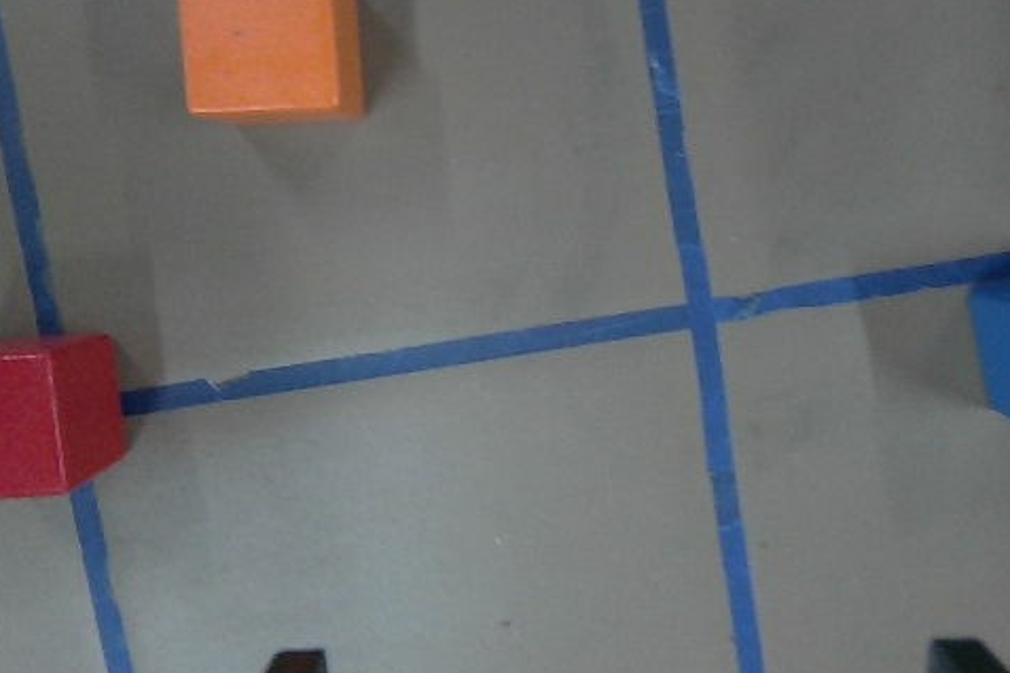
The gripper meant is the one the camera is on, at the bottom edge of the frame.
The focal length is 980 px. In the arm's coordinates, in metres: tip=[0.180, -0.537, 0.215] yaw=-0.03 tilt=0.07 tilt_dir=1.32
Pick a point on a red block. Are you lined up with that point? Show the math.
Red block: at (20, 417)
Where the gripper would land: (573, 435)
Error right in the picture: about -0.186 m
Error up in the picture: about 0.018 m
Picture right, in the arm's axes = (cos(yaw), sin(yaw)) = (cos(-0.03), sin(-0.03)) = (1.000, -0.030)
Picture up, in the arm's axes = (-sin(yaw), cos(yaw)) = (0.030, 1.000)
Move = error right * picture right + error up * picture up = -0.186 * (1.000, -0.030) + 0.018 * (0.030, 1.000) = (-0.185, 0.024) m
Goal = tip + move = (0.180, -0.537) + (-0.185, 0.024) = (-0.005, -0.513) m
Distance to move = sqrt((-0.185)^2 + 0.024^2) = 0.187 m
Lined up (within 0.02 m)? 0.187 >= 0.02, so no
